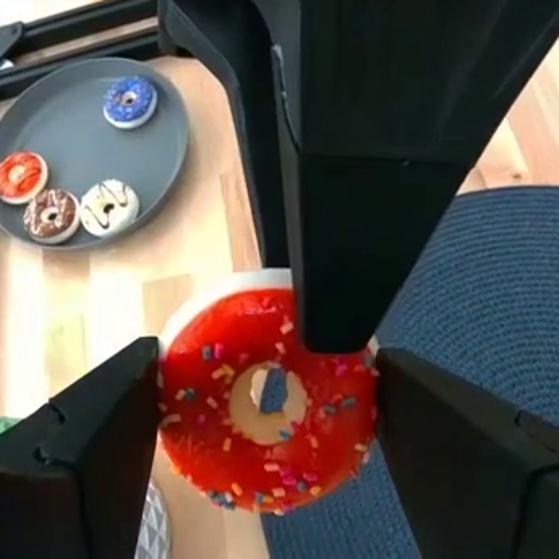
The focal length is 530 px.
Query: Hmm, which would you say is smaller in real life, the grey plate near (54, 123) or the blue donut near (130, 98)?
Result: the blue donut
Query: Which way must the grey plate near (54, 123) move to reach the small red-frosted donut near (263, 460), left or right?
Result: right
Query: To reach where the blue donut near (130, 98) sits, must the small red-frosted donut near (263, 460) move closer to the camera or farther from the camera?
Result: farther
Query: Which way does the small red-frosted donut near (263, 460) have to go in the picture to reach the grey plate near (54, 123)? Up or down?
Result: up
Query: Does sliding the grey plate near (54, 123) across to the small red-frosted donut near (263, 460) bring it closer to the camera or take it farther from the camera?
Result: closer
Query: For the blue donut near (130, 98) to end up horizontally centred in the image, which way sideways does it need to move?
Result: right
